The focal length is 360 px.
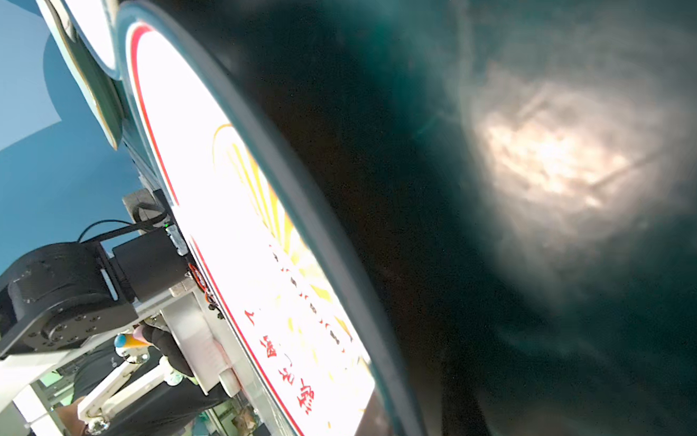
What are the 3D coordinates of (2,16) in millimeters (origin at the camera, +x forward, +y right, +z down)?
(536, -445, -250)

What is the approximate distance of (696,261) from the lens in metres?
0.039

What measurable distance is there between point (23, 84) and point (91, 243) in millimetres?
322

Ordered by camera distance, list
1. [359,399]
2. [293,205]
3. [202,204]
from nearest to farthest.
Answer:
[293,205] < [359,399] < [202,204]

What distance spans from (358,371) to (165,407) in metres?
1.482

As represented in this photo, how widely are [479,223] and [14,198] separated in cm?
75.6

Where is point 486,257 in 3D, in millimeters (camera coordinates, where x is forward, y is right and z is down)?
(69, 28, 7)

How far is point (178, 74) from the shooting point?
0.119 meters

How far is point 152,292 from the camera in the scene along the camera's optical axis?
40.4cm

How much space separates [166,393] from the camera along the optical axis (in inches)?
54.92

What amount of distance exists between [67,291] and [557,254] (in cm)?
41.2

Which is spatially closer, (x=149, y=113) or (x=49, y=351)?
(x=149, y=113)

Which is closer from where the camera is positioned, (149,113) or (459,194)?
(459,194)

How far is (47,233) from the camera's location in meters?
0.668

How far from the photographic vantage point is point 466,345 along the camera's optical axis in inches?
3.48

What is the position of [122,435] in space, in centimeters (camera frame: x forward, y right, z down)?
(133.6, -68.5, 62.7)

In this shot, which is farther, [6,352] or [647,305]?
[6,352]

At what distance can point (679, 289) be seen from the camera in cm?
4.2

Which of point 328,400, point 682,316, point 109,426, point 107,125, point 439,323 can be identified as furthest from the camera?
point 109,426

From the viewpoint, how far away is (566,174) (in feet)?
0.157

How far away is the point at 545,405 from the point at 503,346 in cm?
1.4

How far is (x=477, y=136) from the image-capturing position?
5.8 cm

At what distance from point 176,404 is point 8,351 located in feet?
3.955
